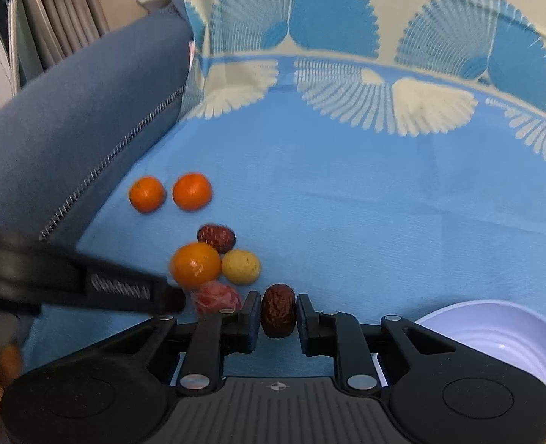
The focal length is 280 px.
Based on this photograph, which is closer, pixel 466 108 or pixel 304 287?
pixel 304 287

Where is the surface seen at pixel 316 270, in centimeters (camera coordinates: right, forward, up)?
(3.3, 21.0, -3.6)

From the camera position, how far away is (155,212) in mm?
276

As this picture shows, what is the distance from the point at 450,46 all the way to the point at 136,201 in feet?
1.52

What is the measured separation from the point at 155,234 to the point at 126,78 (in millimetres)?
215

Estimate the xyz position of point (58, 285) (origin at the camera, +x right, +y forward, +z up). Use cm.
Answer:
(-6.7, 6.8, -1.9)

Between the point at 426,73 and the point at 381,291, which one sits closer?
the point at 381,291

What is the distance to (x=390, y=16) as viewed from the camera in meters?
0.30

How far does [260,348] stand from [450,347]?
5.46 inches

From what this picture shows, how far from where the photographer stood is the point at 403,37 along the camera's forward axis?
31.6cm

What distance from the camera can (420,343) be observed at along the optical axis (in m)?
0.07

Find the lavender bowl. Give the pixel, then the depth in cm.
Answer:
(509, 343), 13.2 cm

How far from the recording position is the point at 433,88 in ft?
1.08

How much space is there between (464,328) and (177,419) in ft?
0.59

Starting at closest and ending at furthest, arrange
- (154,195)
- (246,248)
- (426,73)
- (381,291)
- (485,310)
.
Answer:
1. (485,310)
2. (381,291)
3. (246,248)
4. (154,195)
5. (426,73)

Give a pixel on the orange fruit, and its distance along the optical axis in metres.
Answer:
(195, 263), 0.194 metres

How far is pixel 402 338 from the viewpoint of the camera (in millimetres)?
74

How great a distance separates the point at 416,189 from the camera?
242 millimetres

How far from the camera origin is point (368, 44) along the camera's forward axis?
343 mm
